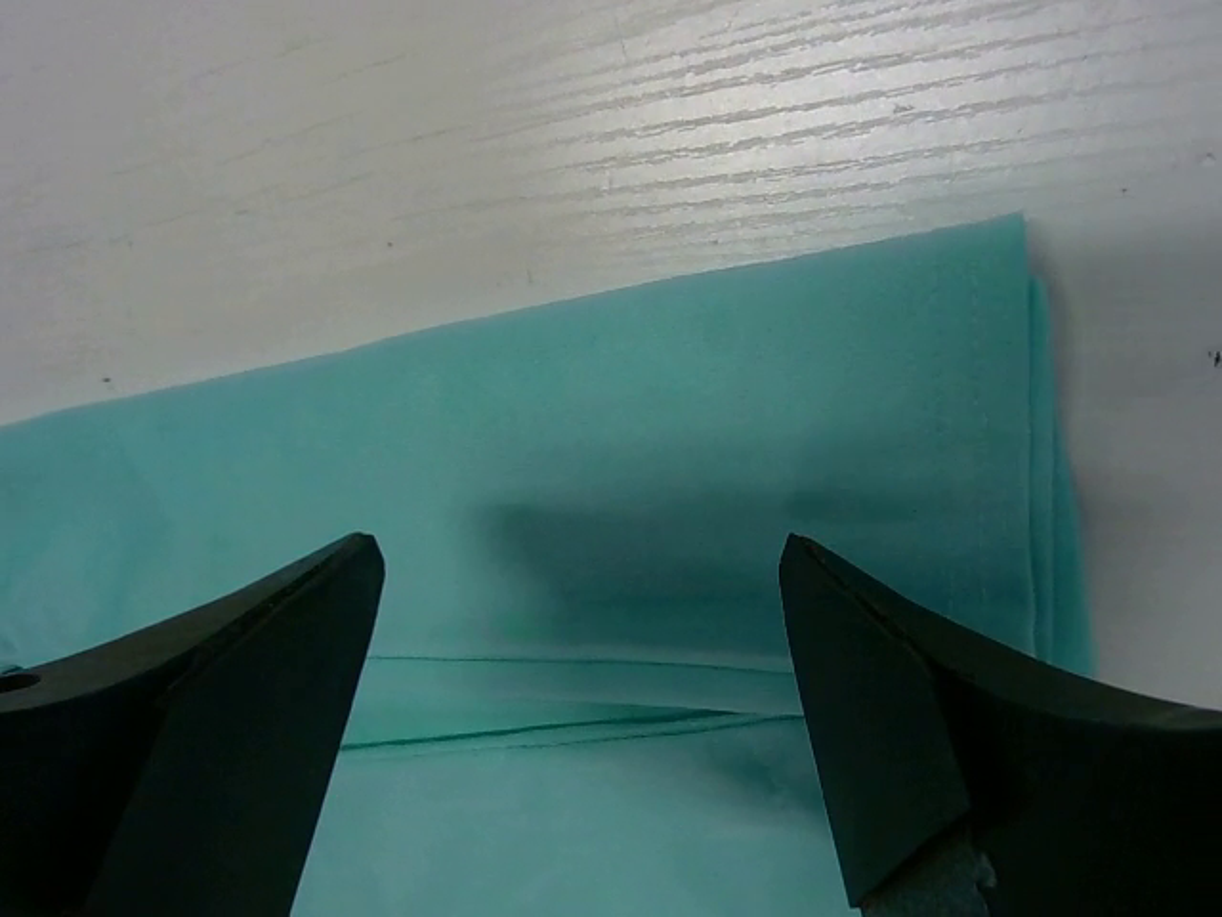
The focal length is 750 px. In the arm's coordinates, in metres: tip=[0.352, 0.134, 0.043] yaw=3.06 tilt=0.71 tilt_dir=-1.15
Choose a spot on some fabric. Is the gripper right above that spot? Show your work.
Fabric: at (583, 476)
Spot straight below the gripper: (629, 511)
Gap right in the image ~ -0.012 m
Gap up in the image ~ 0.008 m
Image right, in the arm's axes = (cos(yaw), sin(yaw)) = (cos(3.06), sin(3.06)) = (-0.997, 0.082)
Image up, in the arm's axes = (-sin(yaw), cos(yaw)) = (-0.082, -0.997)
Move = gap right * image right + gap up * image up = -0.012 * (-0.997, 0.082) + 0.008 * (-0.082, -0.997) = (0.011, -0.009) m
New position = tip + move = (0.352, 0.134) + (0.011, -0.009) = (0.363, 0.125) m
Length of the move = sqrt(0.011**2 + (-0.009)**2) = 0.014 m
Lined up (within 0.02 m)? 0.014 < 0.02, so yes
